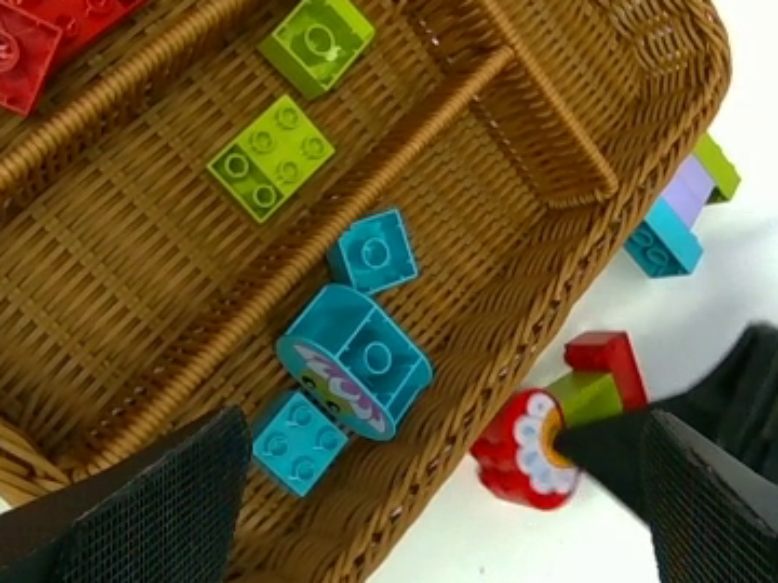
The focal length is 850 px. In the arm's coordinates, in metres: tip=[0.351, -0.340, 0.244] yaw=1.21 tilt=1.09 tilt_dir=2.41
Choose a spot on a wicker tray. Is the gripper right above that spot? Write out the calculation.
Wicker tray: pixel (61, 294)
Where the gripper would land: (136, 407)
Error right in the picture ≈ -0.031 m
Error up in the picture ≈ 0.042 m
Picture right, in the arm's axes = (cos(yaw), sin(yaw)) = (cos(1.21), sin(1.21)) = (0.353, 0.936)
Picture up, in the arm's axes = (-sin(yaw), cos(yaw)) = (-0.936, 0.353)
Move = error right * picture right + error up * picture up = -0.031 * (0.353, 0.936) + 0.042 * (-0.936, 0.353) = (-0.050, -0.014) m
Target = tip + move = (0.351, -0.340) + (-0.050, -0.014) = (0.301, -0.354) m
Distance to move = sqrt((-0.050)^2 + (-0.014)^2) = 0.052 m
Lined up (within 0.02 m)? 0.052 >= 0.02, so no
